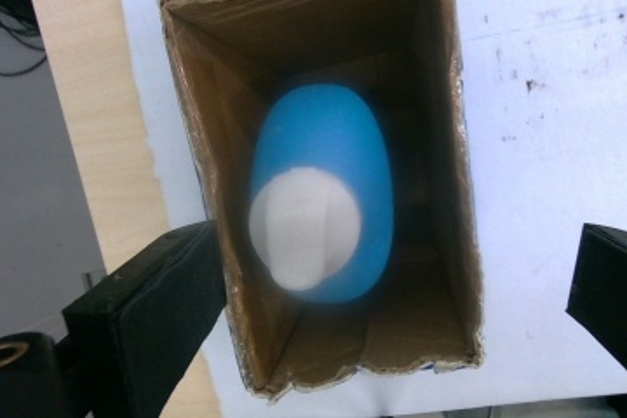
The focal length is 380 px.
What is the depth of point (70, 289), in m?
1.100
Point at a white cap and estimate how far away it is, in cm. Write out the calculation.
Location: (305, 229)
Opposite edges: (273, 177), (336, 271)
Apparent size = √((336 - 273)² + (271 - 177)²) = 113 px
Real size ≈ 3.2 cm
Distance from the camera = focal length · real size / apparent size = 380 · 3.2 / 113 = 10.8 cm
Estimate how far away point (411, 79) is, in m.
0.280
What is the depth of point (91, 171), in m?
0.336
